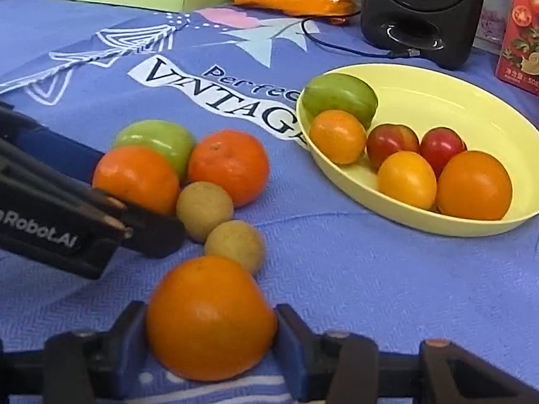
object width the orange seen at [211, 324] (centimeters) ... 3.5
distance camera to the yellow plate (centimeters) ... 32.3
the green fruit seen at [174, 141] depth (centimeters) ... 23.1
